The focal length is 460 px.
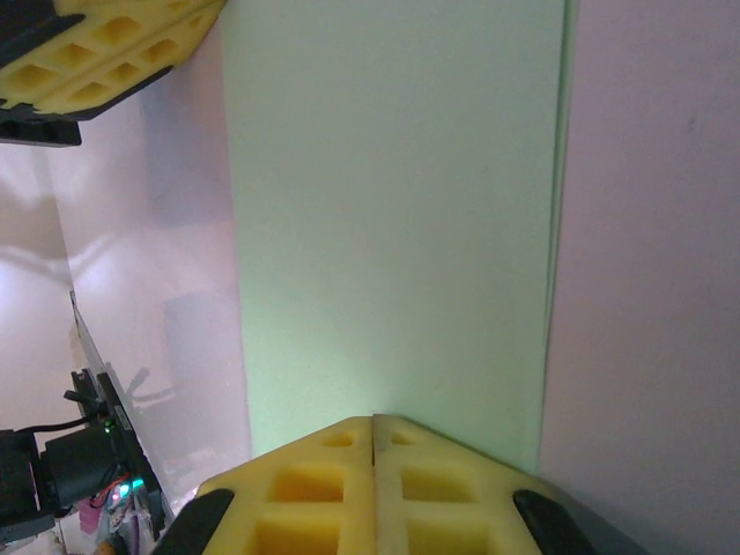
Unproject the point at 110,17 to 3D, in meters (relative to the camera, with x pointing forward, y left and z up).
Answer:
(0.093, 0.053, 0.054)

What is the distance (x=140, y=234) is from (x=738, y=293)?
253mm

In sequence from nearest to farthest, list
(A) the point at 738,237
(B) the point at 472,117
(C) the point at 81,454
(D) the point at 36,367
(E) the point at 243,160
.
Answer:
(A) the point at 738,237
(B) the point at 472,117
(E) the point at 243,160
(C) the point at 81,454
(D) the point at 36,367

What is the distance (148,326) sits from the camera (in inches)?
10.75

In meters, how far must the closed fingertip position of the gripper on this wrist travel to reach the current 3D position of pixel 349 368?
0.017

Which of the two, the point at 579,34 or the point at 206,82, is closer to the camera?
the point at 579,34

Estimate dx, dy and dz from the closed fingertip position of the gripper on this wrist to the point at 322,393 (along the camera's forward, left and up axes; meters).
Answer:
(0.022, 0.013, 0.004)

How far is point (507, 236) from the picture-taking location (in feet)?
0.210

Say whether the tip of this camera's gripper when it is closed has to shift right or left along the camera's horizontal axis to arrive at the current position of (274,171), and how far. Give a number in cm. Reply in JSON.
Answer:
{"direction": "left", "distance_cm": 2.4}

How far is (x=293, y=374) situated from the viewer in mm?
127

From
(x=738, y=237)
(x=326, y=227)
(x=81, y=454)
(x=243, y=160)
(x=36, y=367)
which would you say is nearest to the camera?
(x=738, y=237)

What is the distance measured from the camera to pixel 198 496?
63 mm

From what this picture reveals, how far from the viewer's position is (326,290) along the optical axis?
0.104 meters

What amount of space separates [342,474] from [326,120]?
0.215 ft

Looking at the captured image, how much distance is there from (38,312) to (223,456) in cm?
58.8

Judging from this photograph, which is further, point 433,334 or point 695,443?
point 433,334

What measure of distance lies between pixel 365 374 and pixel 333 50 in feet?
0.215

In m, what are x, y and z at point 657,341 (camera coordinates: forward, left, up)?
(0.051, -0.033, -0.007)

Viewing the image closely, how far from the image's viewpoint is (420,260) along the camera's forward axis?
7.8cm

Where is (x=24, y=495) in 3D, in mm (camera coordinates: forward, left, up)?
(369, 281, -179)

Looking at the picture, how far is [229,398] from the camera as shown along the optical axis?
0.177 meters

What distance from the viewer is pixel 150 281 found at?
0.243m

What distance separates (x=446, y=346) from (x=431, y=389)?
10 mm

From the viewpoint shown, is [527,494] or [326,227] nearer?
[527,494]

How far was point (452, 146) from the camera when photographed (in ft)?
0.224

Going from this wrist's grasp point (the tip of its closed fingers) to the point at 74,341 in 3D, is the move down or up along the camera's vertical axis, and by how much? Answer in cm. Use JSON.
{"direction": "down", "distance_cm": 6.3}
